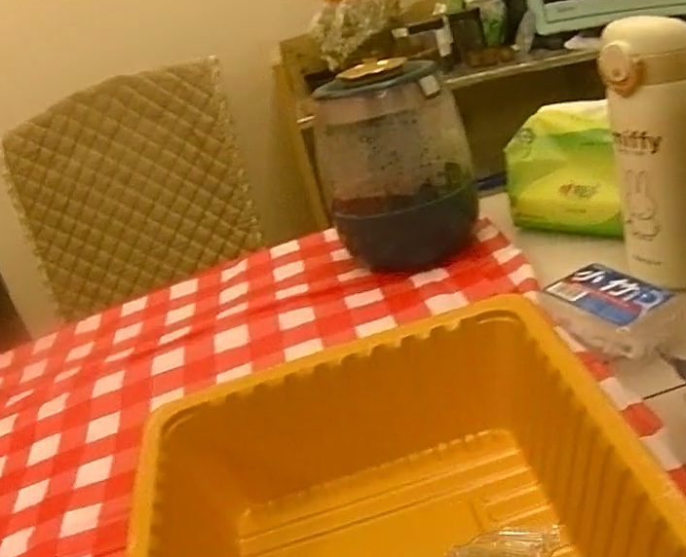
Camera distance of the surface at (x=328, y=147)? Answer: 589 mm
Find which of the surface at (x=666, y=230) and the surface at (x=585, y=428) lies farther from the camera. Answer: The surface at (x=666, y=230)
is the surface at (x=548, y=371) further away than 150 mm from cam Answer: Yes
Which has the lower depth value, the surface at (x=680, y=397) or the surface at (x=190, y=103)? Answer: The surface at (x=680, y=397)
